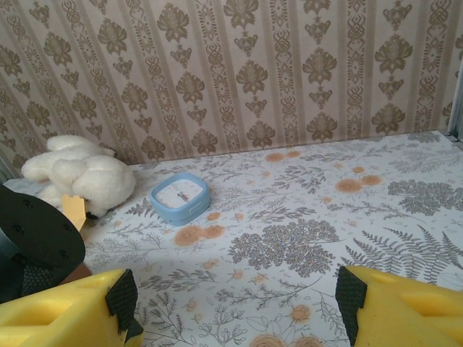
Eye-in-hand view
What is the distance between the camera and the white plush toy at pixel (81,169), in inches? 19.8
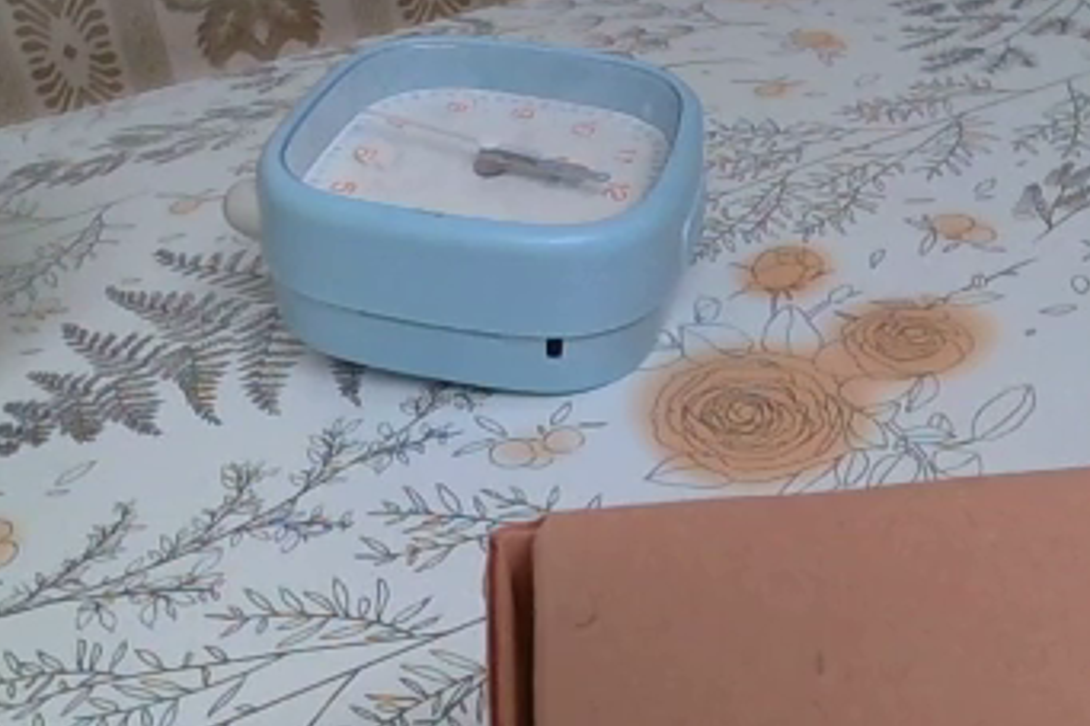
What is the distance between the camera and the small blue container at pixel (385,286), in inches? 9.8
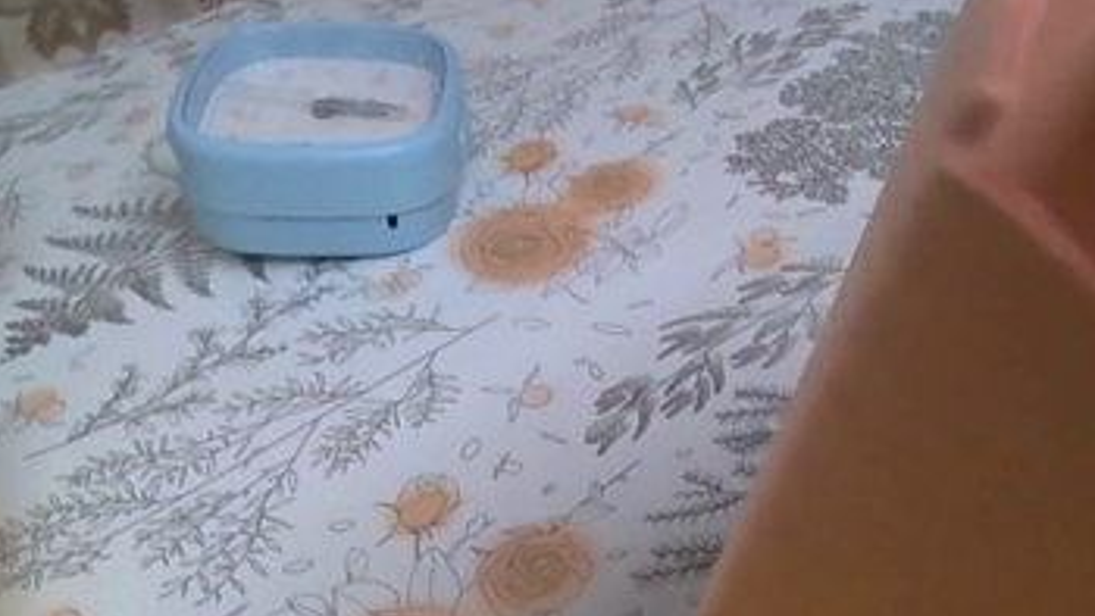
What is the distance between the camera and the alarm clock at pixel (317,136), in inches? 15.4
